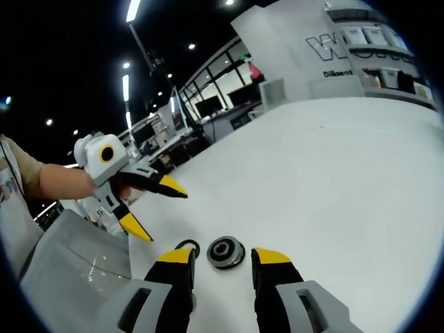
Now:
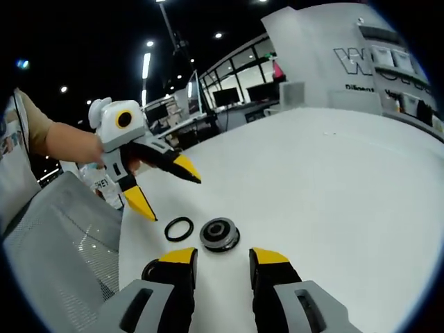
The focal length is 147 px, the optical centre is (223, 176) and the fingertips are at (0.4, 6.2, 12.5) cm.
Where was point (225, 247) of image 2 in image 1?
[233, 263]
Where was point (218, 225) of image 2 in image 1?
[223, 245]
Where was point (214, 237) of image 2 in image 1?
[221, 256]
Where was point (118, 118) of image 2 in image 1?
[101, 153]
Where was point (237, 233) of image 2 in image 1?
[242, 248]
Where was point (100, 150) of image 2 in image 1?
[92, 186]
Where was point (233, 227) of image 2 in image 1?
[237, 243]
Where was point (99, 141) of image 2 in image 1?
[89, 178]
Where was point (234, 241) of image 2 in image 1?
[240, 256]
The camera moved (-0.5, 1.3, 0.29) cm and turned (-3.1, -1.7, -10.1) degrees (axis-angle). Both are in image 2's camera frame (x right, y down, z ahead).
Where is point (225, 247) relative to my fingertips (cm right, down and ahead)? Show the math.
Match in image 1: (233, 263)
Lens distortion: too large to triangulate
Estimated depth ≈ 14.3 cm
Right of the camera ≈ 0.2 cm
Down from the camera ≈ 7.6 cm
From the fingertips = (right, down, depth) − fingertips = (0.2, 7.6, 14.3) − (0.4, 6.2, 12.5) = (-0.2, 1.4, 1.8) cm
Between the fingers? no
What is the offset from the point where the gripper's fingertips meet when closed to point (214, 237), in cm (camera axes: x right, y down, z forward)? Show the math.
Match in image 1: (221, 256)
Lens distortion: too large to triangulate
Estimated depth ≈ 14.8 cm
Right of the camera ≈ -1.0 cm
Down from the camera ≈ 6.6 cm
From the fingertips = (right, down, depth) − fingertips = (-1.0, 6.6, 14.8) − (0.4, 6.2, 12.5) = (-1.4, 0.4, 2.3) cm
Between the fingers? no
